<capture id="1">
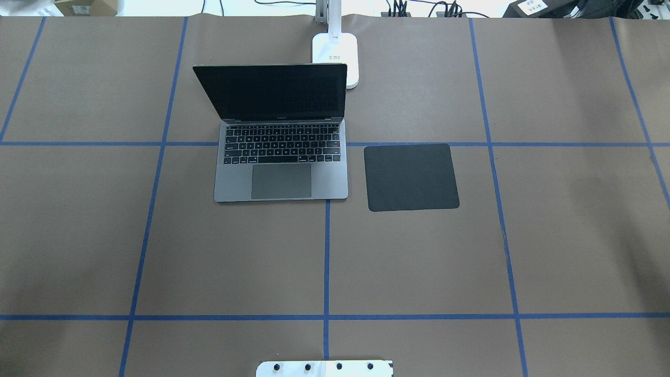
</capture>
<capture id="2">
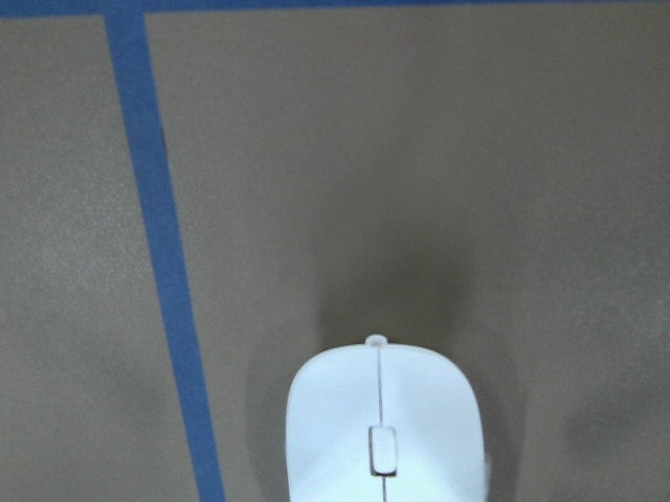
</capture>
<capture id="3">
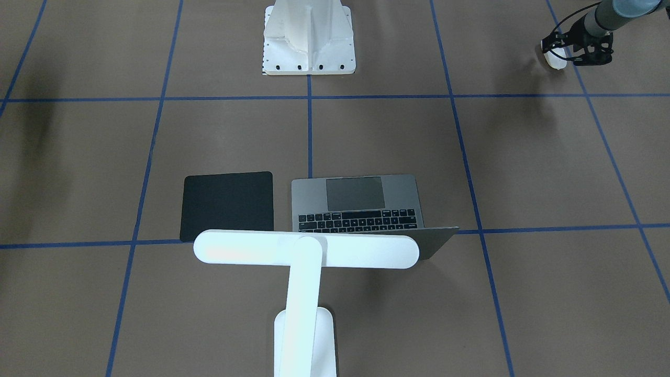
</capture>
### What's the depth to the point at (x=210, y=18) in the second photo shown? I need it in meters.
~0.119 m

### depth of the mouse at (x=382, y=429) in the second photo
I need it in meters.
~0.136 m

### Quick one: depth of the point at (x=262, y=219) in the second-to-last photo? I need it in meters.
~0.140 m

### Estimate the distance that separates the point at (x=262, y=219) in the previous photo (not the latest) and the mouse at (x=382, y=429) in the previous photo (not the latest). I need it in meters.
~0.069 m

